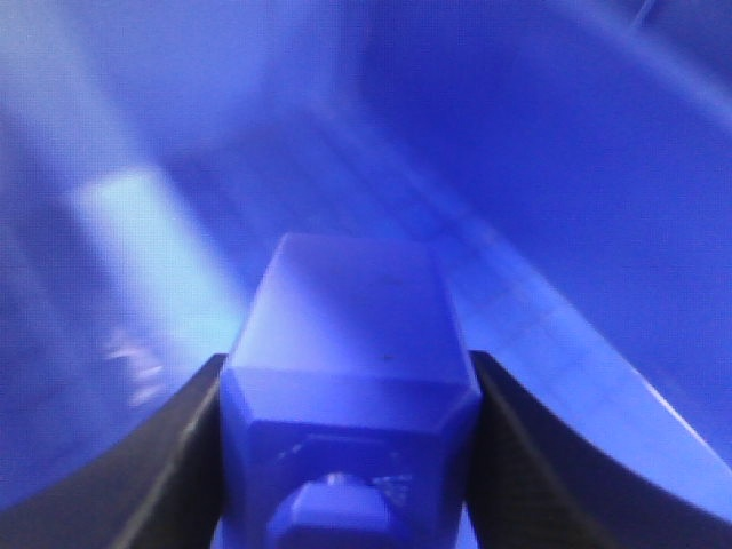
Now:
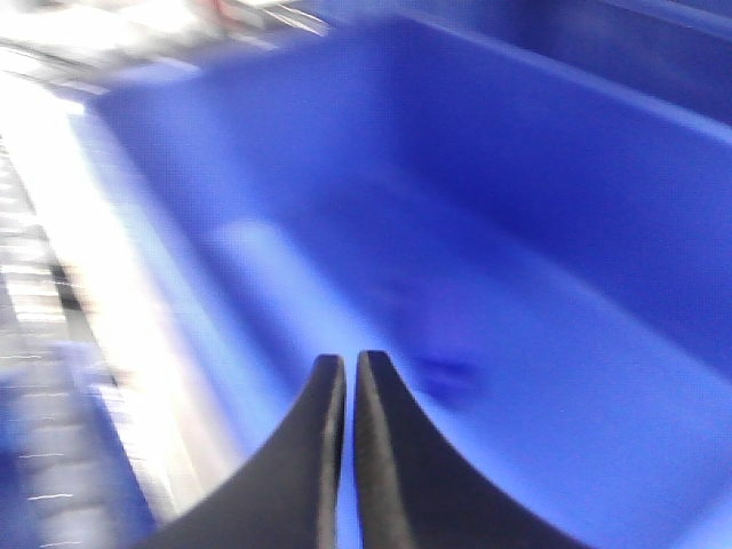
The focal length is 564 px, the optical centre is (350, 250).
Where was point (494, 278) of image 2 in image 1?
[458, 302]
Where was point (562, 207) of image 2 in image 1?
[559, 226]
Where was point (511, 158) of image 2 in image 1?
[501, 145]
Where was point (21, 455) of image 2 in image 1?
out of view
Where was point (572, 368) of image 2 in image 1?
hidden
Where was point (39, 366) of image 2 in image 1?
out of view
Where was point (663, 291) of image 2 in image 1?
[672, 361]
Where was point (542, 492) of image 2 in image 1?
out of view
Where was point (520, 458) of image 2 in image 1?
out of view
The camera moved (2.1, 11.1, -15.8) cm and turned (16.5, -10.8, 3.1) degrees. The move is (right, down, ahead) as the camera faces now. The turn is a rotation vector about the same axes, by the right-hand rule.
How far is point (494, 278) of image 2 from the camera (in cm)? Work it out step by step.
Same point in image 1: (458, 302)
Lens distortion: small
Without the rotation = (458, 302) rotated by (-16.5, 10.8, -3.1) degrees = (595, 474)
Parallax in y = 474 - 278 = 196 px
Pixels from centre = 474 - 250 = 224 px
Depth = (focal length × move down - pixels from centre × move ahead) / parallax = (564 × 11.1 - 224 × (-15.8)) / 196 = (6260.4 - (-3539.2)) / 196 = 9799.6 / 196 = 50.0 cm
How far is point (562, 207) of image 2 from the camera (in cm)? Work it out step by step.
Same point in image 1: (559, 226)
Lens distortion: small
Without the rotation = (559, 226) rotated by (-16.5, 10.8, -3.1) degrees = (702, 381)
Parallax in y = 381 - 207 = 174 px
Pixels from centre = 381 - 250 = 131 px
Depth = (focal length × move down - pixels from centre × move ahead) / parallax = (564 × 11.1 - 131 × (-15.8)) / 174 = (6260.4 - (-2069.8)) / 174 = 8330.2 / 174 = 47.9 cm
